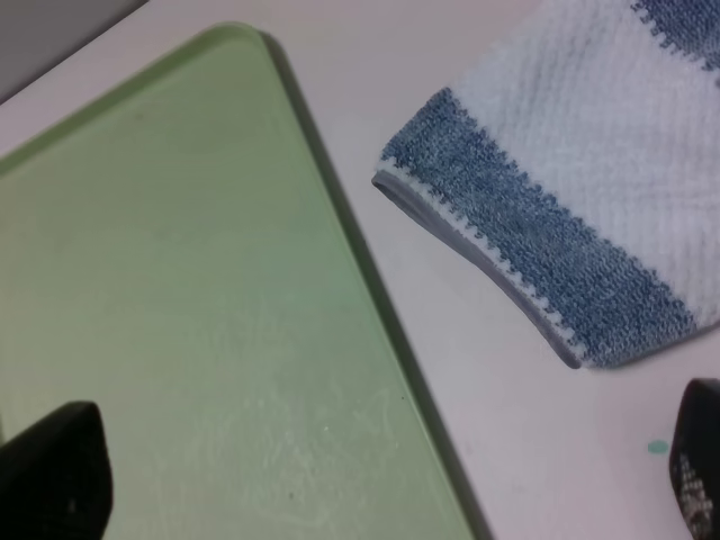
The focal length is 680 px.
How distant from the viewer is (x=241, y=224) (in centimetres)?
41.8

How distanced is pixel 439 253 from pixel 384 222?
0.124 feet

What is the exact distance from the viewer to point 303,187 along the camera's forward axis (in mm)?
409

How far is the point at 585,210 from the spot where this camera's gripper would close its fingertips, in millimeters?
225

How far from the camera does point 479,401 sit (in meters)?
0.346

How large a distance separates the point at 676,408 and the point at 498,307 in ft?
0.308

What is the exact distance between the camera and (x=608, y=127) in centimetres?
32.5

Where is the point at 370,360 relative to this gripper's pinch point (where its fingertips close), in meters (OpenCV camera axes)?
(-0.001, 0.016, 0.246)

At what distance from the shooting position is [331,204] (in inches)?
15.64

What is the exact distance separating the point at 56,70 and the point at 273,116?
0.194 m

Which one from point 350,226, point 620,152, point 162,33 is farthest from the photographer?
point 162,33

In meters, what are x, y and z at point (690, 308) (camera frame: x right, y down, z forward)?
(0.140, 0.015, 0.298)

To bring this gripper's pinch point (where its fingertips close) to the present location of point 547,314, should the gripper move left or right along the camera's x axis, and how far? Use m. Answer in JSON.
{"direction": "right", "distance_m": 0.078}

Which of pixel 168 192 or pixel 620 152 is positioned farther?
pixel 168 192

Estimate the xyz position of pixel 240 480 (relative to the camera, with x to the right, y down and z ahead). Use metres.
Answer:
(-0.069, 0.114, 0.379)

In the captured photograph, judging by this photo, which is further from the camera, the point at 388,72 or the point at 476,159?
the point at 388,72

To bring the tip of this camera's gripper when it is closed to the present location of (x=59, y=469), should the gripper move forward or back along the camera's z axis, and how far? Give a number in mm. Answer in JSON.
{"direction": "back", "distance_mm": 31}

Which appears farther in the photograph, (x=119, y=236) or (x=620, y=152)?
(x=119, y=236)

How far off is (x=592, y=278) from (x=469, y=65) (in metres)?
0.152

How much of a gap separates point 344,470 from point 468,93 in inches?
8.07

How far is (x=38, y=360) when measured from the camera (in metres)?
0.447

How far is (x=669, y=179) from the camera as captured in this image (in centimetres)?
30.7

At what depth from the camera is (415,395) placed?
358 mm

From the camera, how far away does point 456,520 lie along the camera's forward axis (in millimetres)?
336

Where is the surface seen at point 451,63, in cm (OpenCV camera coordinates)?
(4.9, -12.1, 39.4)

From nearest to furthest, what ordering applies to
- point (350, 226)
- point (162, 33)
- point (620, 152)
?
point (620, 152)
point (350, 226)
point (162, 33)

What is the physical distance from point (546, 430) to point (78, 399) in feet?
0.929
